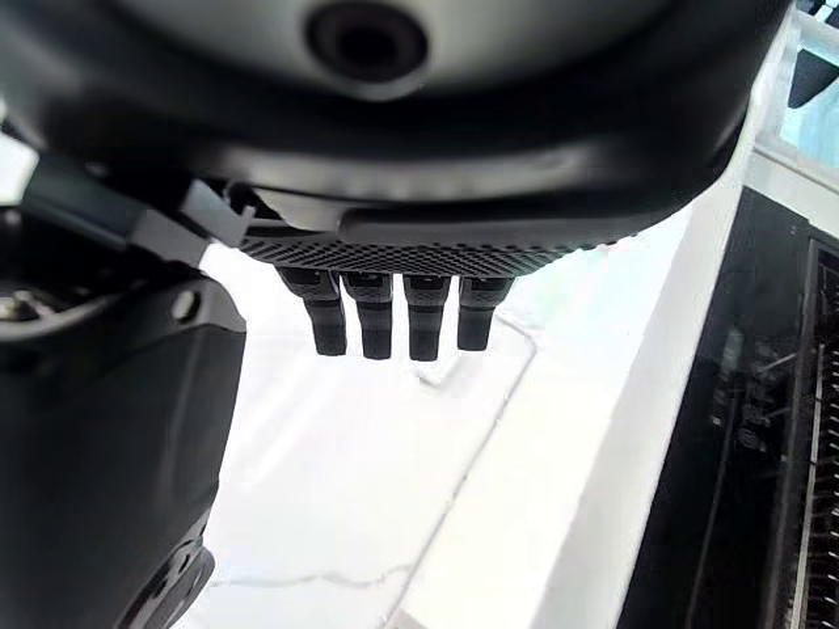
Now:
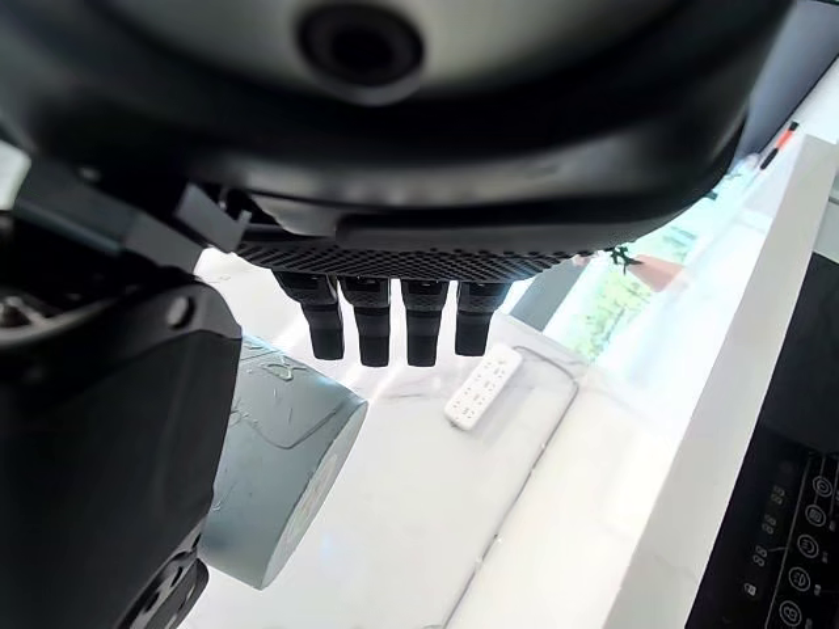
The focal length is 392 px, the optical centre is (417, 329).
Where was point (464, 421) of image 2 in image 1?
[433, 377]
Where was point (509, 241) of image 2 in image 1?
on the gripper
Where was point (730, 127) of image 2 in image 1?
on the gripper
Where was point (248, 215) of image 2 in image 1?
on the gripper
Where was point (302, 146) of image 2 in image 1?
on the gripper
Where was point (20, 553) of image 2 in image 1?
on the gripper
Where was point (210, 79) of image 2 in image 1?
on the gripper
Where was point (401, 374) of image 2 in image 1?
hidden
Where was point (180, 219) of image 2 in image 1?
on the gripper
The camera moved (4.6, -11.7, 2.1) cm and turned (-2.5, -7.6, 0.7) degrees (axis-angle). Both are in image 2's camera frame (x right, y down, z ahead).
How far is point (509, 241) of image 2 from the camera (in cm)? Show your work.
Match in image 1: it moves with the camera, so can't triangulate
Estimated depth ≈ 6.7 cm
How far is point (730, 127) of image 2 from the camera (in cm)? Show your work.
Match in image 1: it moves with the camera, so can't triangulate
Estimated depth ≈ 5.1 cm
